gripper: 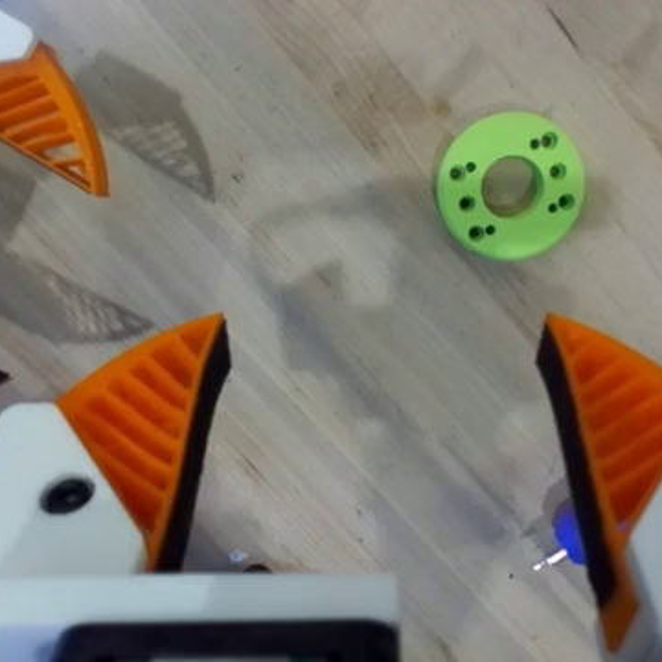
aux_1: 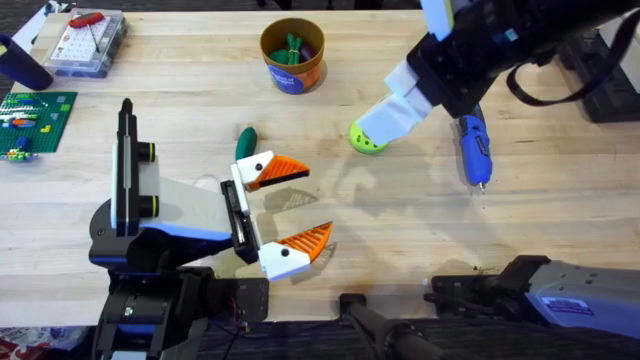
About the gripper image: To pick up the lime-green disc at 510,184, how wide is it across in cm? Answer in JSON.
{"result_cm": 8.9}
